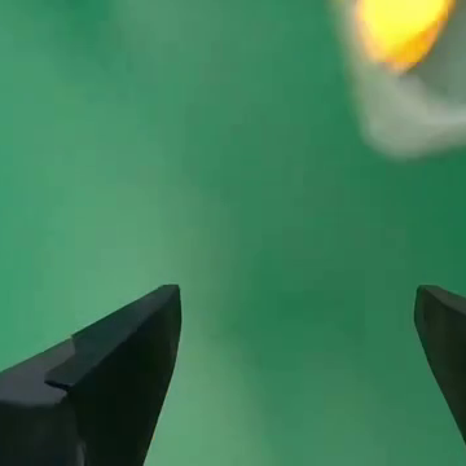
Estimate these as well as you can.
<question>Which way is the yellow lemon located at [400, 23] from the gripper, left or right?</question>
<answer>Right, as far as I can tell.</answer>
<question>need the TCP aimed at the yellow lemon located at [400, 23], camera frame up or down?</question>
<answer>Needs to go up.</answer>
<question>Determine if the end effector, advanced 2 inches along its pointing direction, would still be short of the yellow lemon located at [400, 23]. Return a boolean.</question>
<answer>True</answer>
